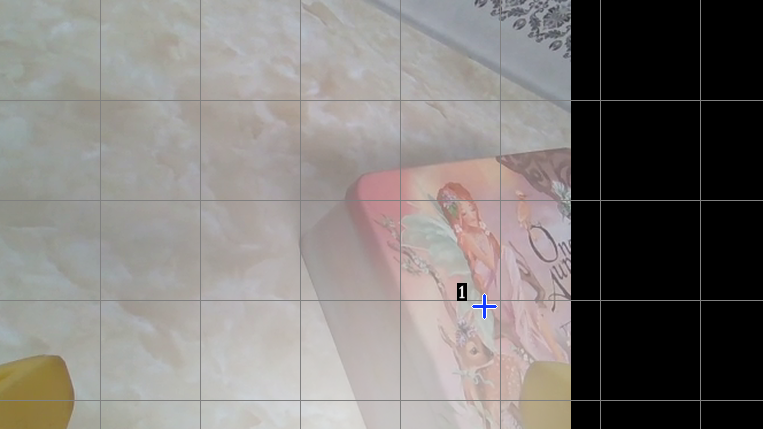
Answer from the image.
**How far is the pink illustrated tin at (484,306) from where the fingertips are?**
0.195 m.

